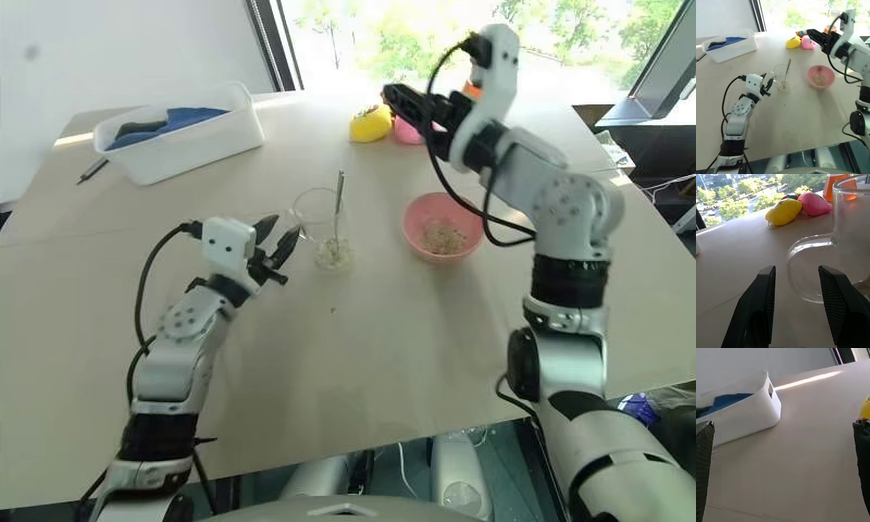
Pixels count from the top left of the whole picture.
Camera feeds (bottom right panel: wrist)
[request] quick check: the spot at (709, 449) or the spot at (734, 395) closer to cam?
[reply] Pretty sure it's the spot at (709, 449).
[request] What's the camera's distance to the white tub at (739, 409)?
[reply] The white tub at (739, 409) sits about 481 millimetres away.
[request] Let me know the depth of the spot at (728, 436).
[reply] 534 millimetres.
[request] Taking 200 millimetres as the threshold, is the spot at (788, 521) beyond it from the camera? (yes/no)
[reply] Yes.
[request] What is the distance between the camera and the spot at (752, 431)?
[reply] Around 522 millimetres.
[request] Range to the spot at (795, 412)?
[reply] Its depth is about 518 millimetres.
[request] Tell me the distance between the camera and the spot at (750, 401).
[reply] It's roughly 469 millimetres from the lens.
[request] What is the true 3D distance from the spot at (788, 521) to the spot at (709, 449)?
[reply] Estimated: 267 millimetres.
